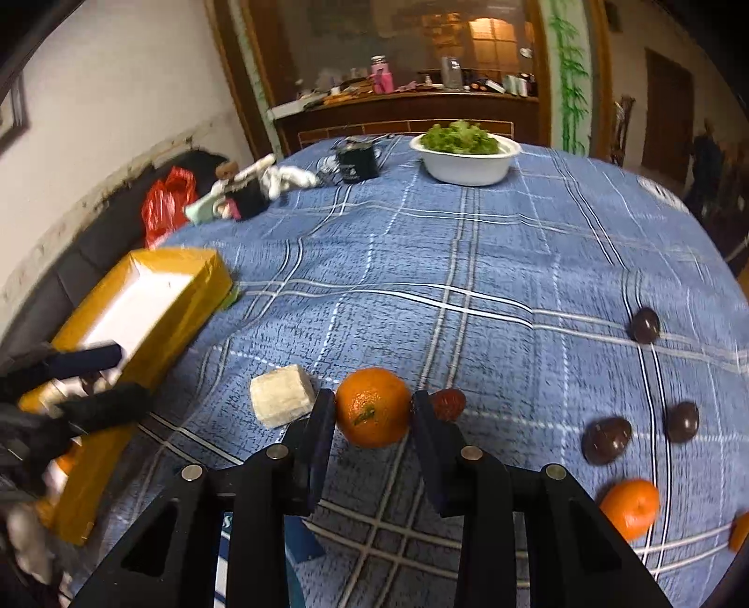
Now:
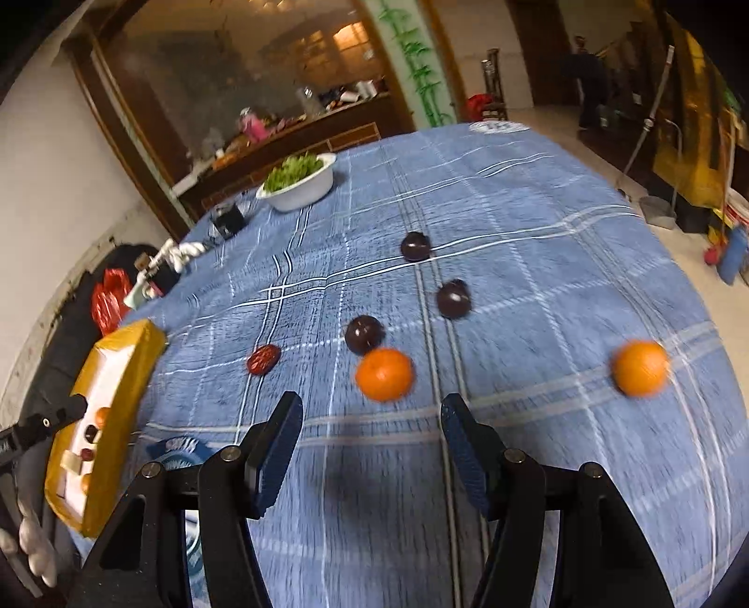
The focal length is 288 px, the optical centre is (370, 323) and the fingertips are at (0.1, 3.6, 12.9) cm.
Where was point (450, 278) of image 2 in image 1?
[671, 387]
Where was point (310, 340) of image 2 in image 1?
[525, 411]
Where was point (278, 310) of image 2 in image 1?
[460, 329]
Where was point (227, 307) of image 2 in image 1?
[358, 284]
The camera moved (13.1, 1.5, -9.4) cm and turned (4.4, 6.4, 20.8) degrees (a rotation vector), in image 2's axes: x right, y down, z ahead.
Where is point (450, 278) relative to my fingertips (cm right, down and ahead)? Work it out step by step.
In image 1: (671, 387)
Lens distortion: too large to triangulate
Depth ~ 22.5 cm
Right of the camera ~ 6.5 cm
Down from the camera ~ -3.6 cm
From the fingertips = (right, down, depth) - fingertips = (6.5, -3.6, 22.5) - (0.1, 3.6, 12.9) = (6.4, -7.2, 9.6) cm
Would closing now pinch that exact spot? no
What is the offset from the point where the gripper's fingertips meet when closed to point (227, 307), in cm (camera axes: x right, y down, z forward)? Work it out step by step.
In image 1: (358, 284)
Lens distortion: too large to triangulate
Depth ~ 31.4 cm
Right of the camera ~ -17.1 cm
Down from the camera ~ -1.9 cm
From the fingertips = (right, down, depth) - fingertips = (-17.1, -1.9, 31.4) - (0.1, 3.6, 12.9) = (-17.2, -5.5, 18.5) cm
Would closing now pinch that exact spot? no
